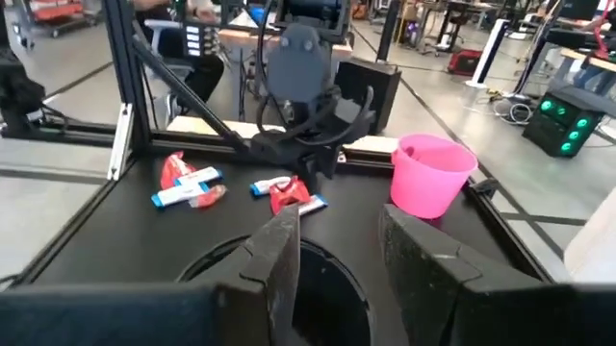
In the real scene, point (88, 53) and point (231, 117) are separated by 2.9 meters, point to point.
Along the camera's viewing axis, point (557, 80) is 3.2 meters out.
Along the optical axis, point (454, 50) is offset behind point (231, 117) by 3.4 meters.
